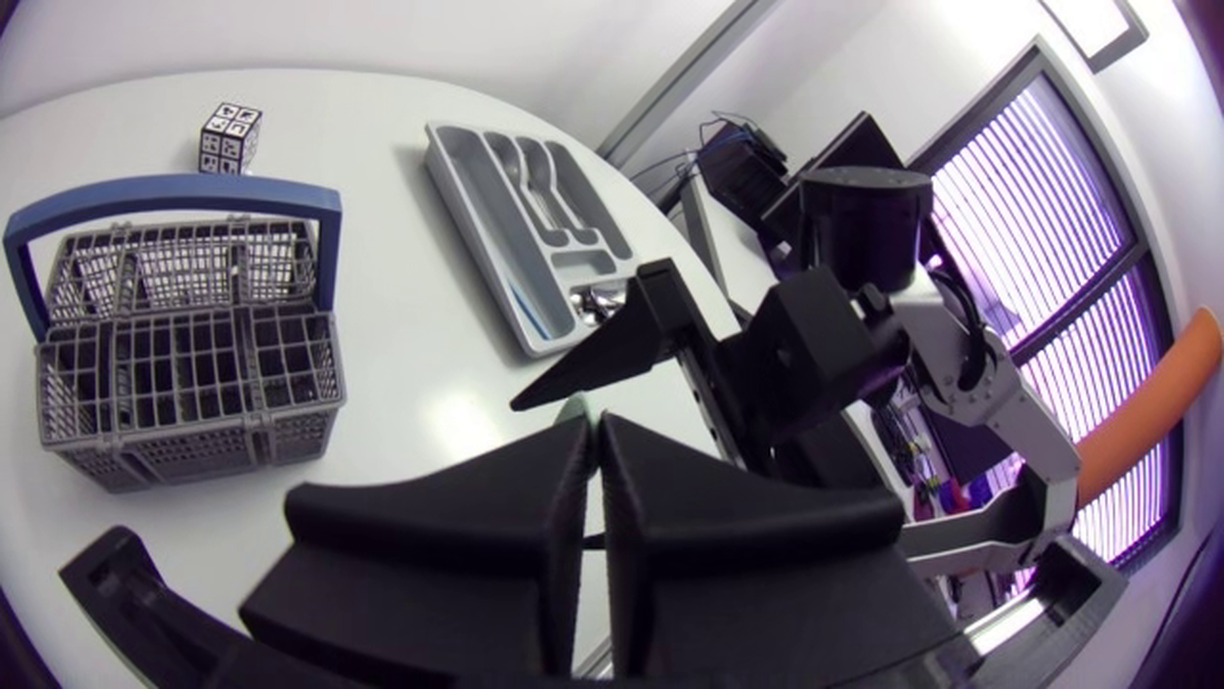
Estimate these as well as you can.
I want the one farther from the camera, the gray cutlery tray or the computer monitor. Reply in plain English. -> Of the gray cutlery tray and the computer monitor, the one with the larger depth is the computer monitor.
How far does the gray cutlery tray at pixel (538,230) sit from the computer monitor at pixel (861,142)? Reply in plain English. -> The actual distance between the computer monitor at pixel (861,142) and the gray cutlery tray at pixel (538,230) is close to 0.932m.
